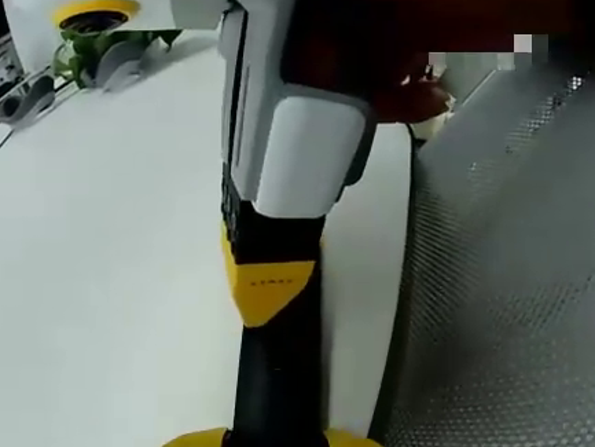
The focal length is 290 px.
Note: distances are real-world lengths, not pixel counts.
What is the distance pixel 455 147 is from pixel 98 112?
461 millimetres

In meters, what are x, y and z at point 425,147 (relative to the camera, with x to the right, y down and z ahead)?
(0.111, -0.071, 0.232)

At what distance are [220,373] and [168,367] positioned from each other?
1.13 inches

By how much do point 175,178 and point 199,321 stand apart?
130 millimetres

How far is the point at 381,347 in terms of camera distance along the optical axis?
0.135 m

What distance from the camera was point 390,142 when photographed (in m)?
0.265

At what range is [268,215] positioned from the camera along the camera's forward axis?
0.067 meters

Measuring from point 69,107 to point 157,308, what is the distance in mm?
522

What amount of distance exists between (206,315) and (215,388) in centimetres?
4.0

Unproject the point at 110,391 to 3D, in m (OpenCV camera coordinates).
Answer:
(-0.100, 0.084, 0.111)

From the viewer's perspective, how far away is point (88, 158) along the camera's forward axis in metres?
0.257

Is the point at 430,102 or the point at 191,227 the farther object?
the point at 191,227

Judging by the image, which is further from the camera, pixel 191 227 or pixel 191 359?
pixel 191 227

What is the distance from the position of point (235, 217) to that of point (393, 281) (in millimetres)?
117

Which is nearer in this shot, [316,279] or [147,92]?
[316,279]

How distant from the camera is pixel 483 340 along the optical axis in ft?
0.323

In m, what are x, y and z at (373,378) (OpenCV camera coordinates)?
(0.039, 0.074, 0.124)

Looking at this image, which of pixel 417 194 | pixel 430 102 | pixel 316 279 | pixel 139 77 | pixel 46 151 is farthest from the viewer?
pixel 139 77

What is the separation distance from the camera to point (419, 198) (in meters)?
0.203

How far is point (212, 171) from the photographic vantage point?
8.90 inches

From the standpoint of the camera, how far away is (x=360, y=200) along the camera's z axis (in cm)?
20.6

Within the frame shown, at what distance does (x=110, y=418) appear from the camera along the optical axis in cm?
10.1

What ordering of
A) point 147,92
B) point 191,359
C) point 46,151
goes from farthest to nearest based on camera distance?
1. point 147,92
2. point 46,151
3. point 191,359
